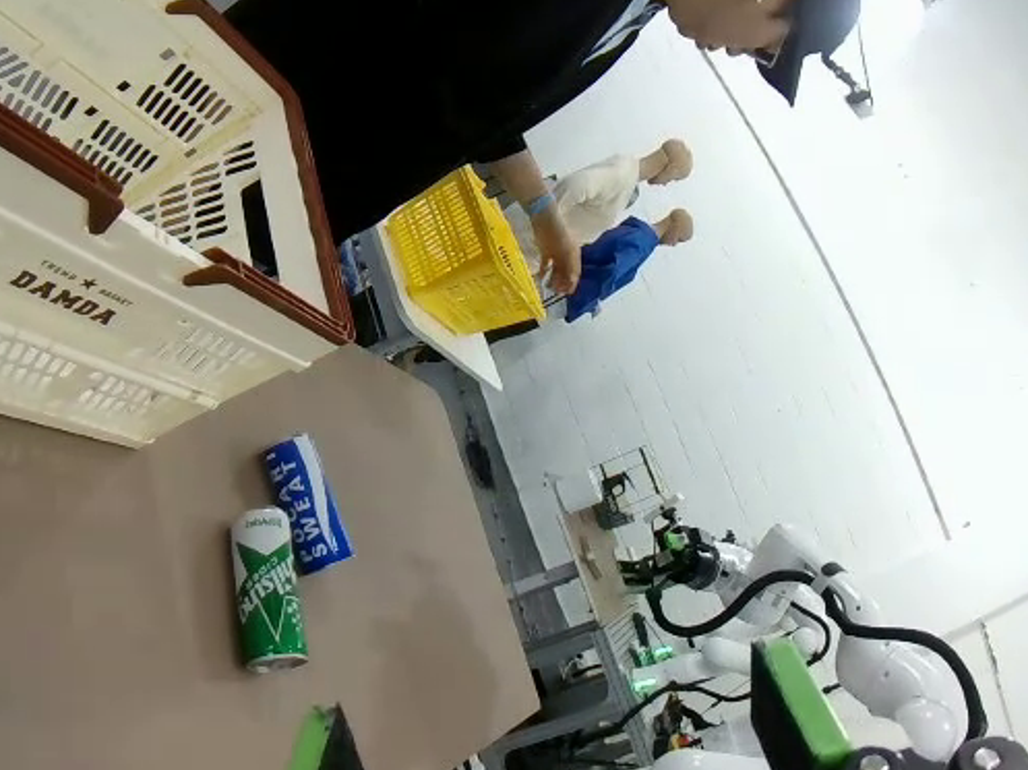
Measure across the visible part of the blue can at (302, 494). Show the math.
True size ~ 12.6 cm
Edge pixels: (284, 442), (327, 565)
Size in pixels = sqrt((327 - 284)**2 + (565 - 442)**2) = 130 px
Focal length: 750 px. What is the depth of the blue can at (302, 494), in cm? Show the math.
Depth = focal length * true size / size in pixels = 750 * 12.6 / 130 = 72.7 cm
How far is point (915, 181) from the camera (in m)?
3.515
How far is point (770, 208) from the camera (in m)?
3.794
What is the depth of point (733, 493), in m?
3.761
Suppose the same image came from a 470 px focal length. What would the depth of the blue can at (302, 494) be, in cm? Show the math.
Depth = focal length * true size / size in pixels = 470 * 12.6 / 130 = 45.6 cm
